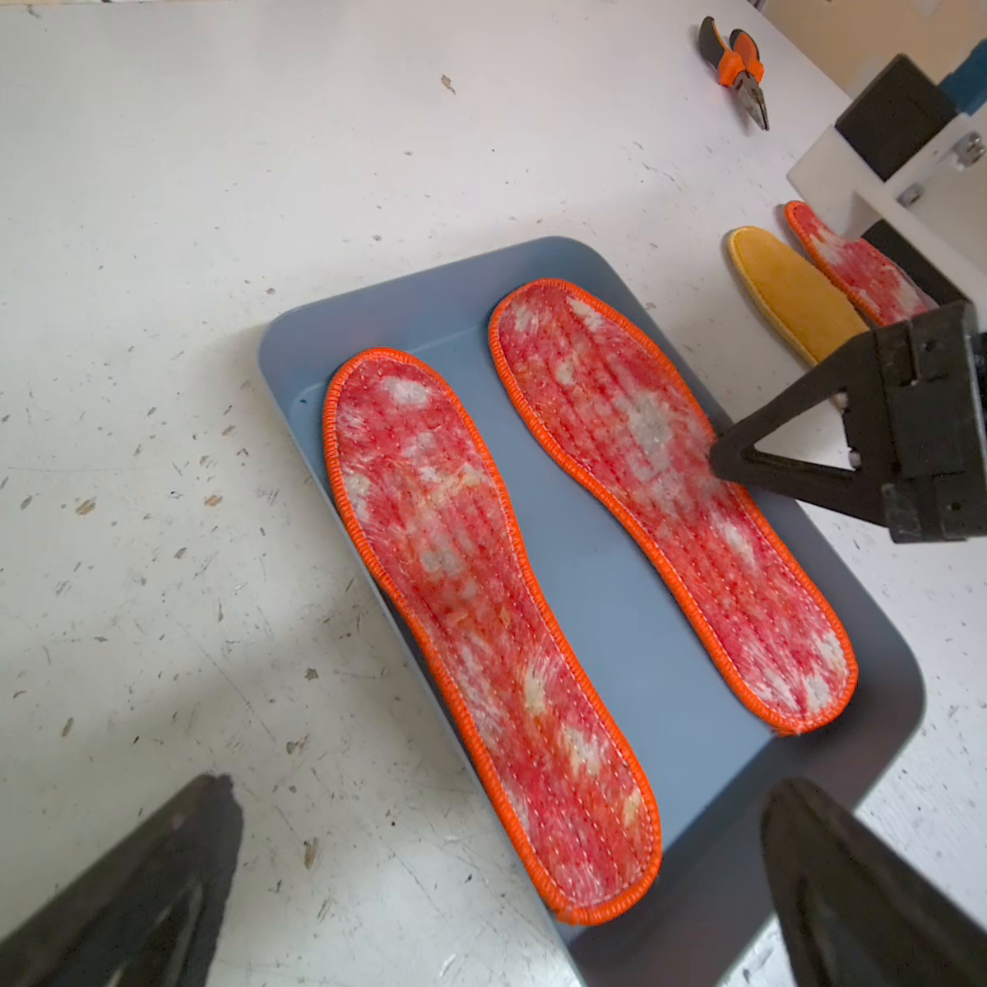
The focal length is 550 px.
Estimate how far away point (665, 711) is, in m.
0.236
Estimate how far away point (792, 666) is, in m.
0.248
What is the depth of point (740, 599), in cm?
25.8
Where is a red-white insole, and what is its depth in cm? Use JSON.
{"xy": [602, 399], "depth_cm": 28.7}
